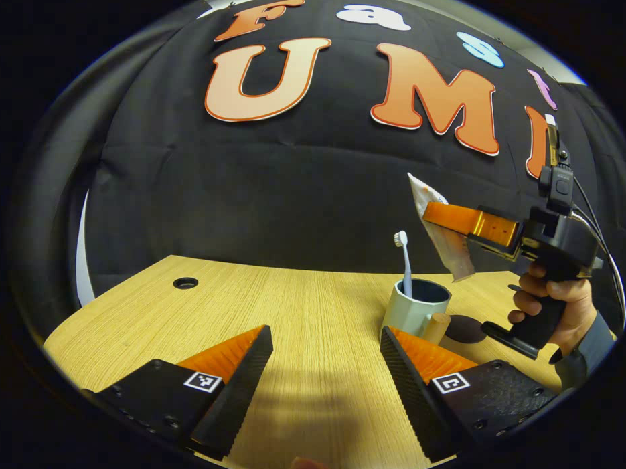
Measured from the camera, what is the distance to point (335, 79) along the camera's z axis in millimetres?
166

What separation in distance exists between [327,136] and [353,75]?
3.44 inches

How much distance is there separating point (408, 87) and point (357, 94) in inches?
2.23

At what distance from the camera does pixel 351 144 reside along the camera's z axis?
0.197 meters

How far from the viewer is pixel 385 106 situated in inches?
6.73

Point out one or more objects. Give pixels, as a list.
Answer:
- light wooden knob-like handle (434, 326)
- grey sleeve (584, 354)
- pale wood-grain desktop (310, 312)
- white toothbrush (408, 280)
- toothpaste tube (440, 229)
- dark round coaster (466, 328)

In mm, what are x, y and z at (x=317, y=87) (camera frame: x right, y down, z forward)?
(3, -171, 171)

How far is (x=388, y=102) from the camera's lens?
169 millimetres

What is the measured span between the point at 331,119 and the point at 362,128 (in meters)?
0.033

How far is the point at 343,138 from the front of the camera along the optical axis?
194 mm

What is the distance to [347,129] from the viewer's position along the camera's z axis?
190 mm

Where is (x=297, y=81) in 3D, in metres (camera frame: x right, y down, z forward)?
(-0.018, -0.180, 0.168)

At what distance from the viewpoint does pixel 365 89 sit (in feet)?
0.554

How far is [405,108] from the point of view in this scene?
169 mm
